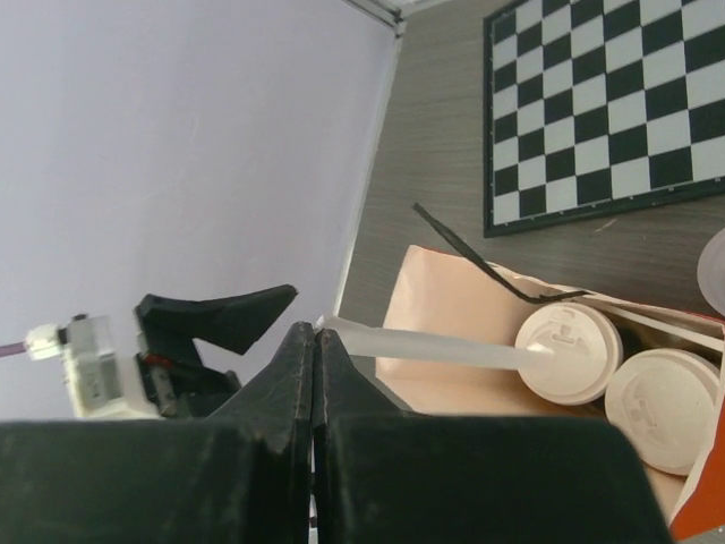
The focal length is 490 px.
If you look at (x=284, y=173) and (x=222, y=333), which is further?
(x=284, y=173)

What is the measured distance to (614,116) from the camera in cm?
53.6

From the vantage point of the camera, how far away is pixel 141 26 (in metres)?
0.67

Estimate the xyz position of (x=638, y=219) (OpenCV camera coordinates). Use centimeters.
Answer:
(28.1, -5.4, 52.1)

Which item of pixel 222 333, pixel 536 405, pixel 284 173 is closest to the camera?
pixel 222 333

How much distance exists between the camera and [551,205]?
57.6cm

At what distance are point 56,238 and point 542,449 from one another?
0.77m

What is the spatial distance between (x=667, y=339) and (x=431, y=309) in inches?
7.56

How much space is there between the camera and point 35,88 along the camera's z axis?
0.61m

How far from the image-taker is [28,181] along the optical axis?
0.62 metres

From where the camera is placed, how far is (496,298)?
0.45m

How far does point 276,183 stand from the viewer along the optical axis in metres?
0.85

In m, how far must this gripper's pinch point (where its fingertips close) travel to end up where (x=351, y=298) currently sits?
0.71

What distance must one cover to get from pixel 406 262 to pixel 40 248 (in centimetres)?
54.7

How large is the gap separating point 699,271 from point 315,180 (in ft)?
1.99

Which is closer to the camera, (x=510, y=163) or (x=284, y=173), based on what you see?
(x=510, y=163)

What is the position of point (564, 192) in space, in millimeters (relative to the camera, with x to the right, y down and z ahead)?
(225, -89, 566)

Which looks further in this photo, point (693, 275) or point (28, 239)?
point (28, 239)

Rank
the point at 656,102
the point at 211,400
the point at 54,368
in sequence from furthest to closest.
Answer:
the point at 54,368 > the point at 656,102 > the point at 211,400

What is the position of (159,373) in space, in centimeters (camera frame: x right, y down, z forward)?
(-14.0, 7.0, 32.6)

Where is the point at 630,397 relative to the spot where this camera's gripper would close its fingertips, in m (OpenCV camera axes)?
(0.220, 0.077, 0.242)

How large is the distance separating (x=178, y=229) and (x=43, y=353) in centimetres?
50.2

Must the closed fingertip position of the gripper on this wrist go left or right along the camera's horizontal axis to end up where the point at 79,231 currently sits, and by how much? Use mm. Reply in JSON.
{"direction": "left", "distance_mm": 393}

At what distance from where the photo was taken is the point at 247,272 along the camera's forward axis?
0.85 m

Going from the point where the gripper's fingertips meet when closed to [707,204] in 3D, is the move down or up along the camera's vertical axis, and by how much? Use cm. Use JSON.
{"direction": "up", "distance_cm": 8.2}

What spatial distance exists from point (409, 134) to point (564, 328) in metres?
0.47

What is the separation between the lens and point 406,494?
0.03 m
